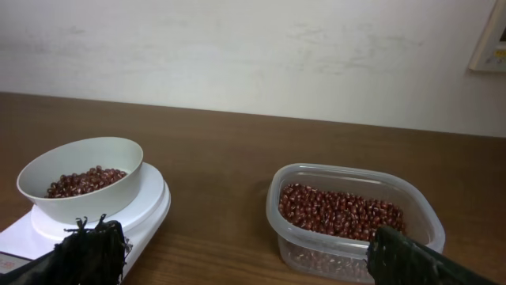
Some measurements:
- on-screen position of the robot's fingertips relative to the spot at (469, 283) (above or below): Above
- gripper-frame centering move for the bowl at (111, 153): Left by 0.19 metres, then down by 0.08 metres
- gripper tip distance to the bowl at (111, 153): 0.31 metres
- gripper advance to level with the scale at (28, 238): 0.13 metres
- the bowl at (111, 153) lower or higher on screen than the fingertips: Higher
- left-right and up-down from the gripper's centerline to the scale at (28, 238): Left by 0.24 metres, then down by 0.13 metres
